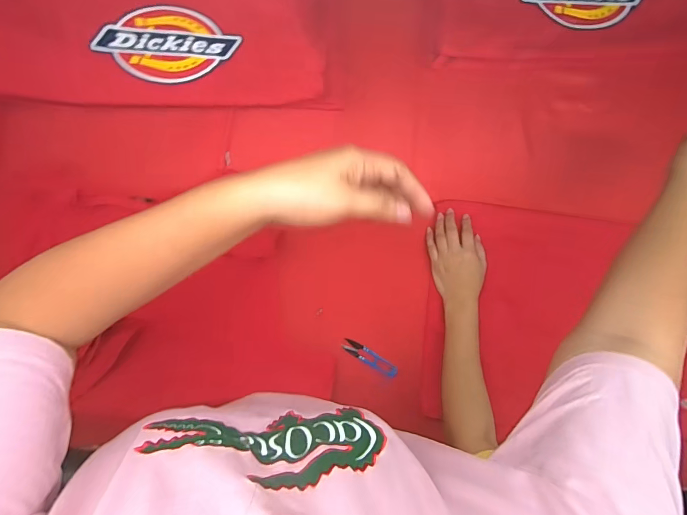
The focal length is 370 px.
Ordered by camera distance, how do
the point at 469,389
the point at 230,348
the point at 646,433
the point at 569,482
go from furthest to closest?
the point at 230,348, the point at 469,389, the point at 646,433, the point at 569,482

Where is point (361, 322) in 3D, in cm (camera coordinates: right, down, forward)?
(3.1, 11.3, 64.9)

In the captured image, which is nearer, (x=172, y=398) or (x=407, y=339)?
(x=172, y=398)

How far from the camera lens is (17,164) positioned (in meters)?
0.603

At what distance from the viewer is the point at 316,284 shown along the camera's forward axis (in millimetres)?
649

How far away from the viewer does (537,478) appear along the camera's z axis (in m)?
0.253

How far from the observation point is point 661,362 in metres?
0.342

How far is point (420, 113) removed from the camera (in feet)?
2.157

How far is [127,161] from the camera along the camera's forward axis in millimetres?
635

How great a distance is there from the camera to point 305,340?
2.089 ft

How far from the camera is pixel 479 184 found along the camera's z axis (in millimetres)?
667

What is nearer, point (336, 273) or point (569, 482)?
point (569, 482)

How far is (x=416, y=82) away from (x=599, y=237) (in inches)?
15.48

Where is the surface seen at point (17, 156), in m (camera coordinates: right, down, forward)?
(-0.524, -0.163, 0.602)

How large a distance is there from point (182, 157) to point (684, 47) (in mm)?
957

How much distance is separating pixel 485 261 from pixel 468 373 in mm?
190

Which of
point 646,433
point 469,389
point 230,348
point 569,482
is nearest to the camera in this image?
point 569,482

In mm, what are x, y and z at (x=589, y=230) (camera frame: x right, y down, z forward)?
(393, -42, 597)

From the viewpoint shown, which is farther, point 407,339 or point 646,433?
point 407,339

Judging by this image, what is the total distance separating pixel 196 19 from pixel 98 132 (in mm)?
249

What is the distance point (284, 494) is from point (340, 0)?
2.364 feet

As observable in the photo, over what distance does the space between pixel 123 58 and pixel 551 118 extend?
0.751 meters

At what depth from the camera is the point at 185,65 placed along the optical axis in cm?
62.5
